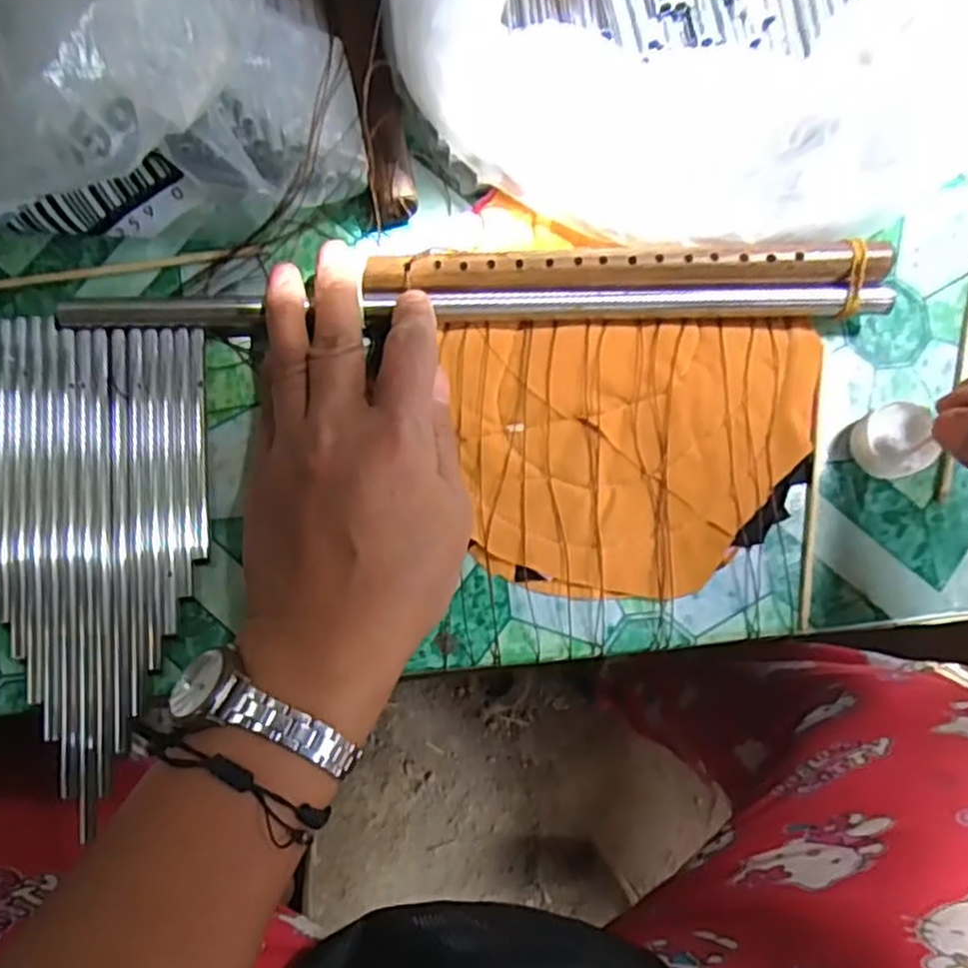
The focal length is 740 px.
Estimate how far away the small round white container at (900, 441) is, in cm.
30.5
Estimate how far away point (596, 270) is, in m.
0.297
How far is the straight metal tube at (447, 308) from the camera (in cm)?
30.6
